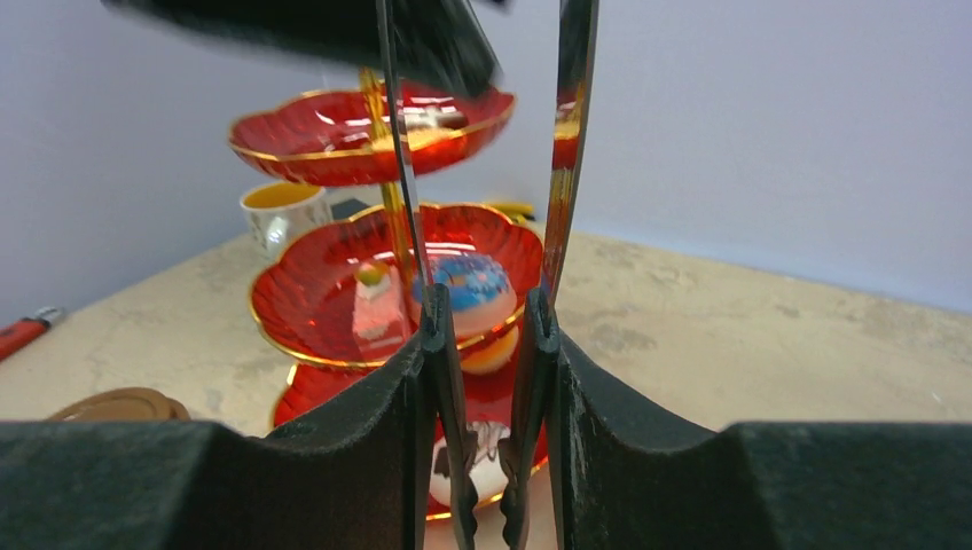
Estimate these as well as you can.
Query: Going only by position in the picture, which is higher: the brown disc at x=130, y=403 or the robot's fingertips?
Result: In the picture, the robot's fingertips appear higher than the brown disc at x=130, y=403.
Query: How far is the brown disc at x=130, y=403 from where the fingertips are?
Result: 38.7 cm in a straight line.
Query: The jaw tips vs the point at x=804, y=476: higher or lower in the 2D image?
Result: The jaw tips are higher in the 2D image.
